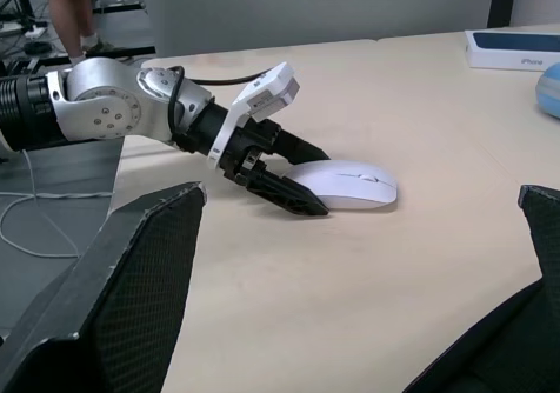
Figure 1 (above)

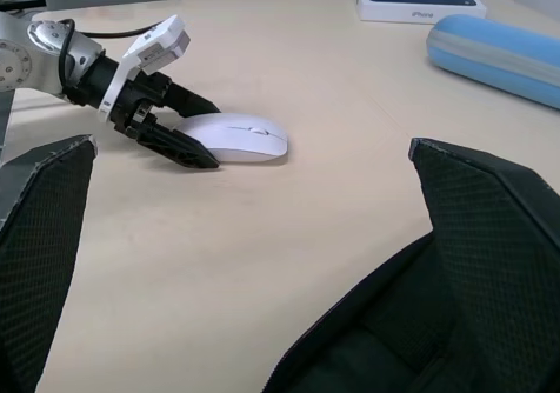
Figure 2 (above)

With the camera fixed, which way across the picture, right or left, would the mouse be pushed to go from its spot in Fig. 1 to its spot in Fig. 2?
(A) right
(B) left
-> B
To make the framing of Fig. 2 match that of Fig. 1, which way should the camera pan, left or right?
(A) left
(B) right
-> A
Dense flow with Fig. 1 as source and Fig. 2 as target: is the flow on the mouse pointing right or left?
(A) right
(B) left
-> B
